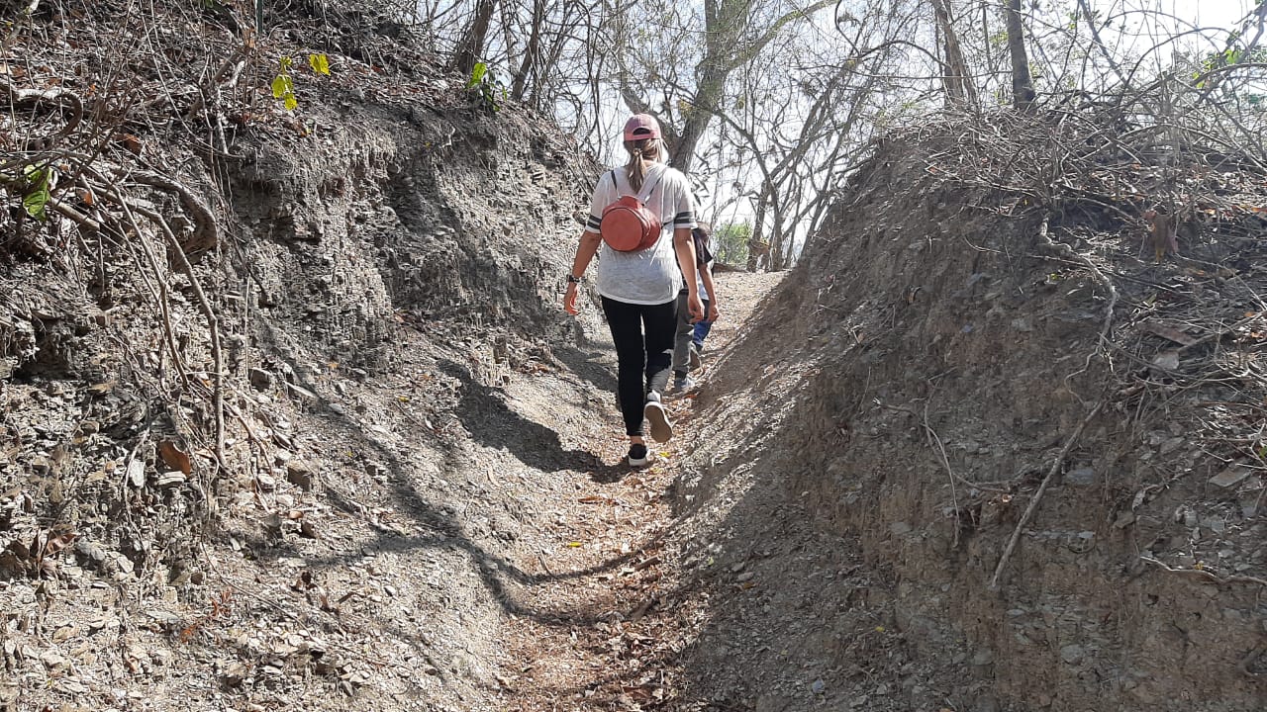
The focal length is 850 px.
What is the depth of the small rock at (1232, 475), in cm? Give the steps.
Opposite edges: (1208, 482), (1251, 471)
Real span ≈ 13.3 cm
Span in pixels = √((1251 − 1208)² + (482 − 471)²) = 44 px
Depth = focal length × real span / span in pixels = 850 × 13.3 / 44 = 256.9 cm
